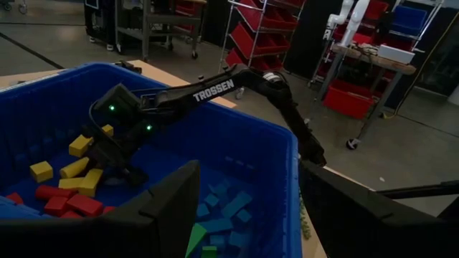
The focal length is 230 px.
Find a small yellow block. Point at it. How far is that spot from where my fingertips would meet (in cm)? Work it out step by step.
Where the fingertips would meet: at (252, 171), depth ≈ 11.0 cm
Small yellow block: at (40, 168), depth ≈ 49.6 cm
Forward = object depth - fingertip depth = 49.6 - 11.0 = 38.6 cm
Right of the fingertips ≈ -42.2 cm
Down from the fingertips ≈ 6.3 cm
Distance = √(forward² + right² + down²) = √(38.6² + (-42.2)² + 6.3²) = 57.5 cm
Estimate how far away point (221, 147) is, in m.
0.642
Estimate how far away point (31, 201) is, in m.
0.465
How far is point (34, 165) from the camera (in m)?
0.495
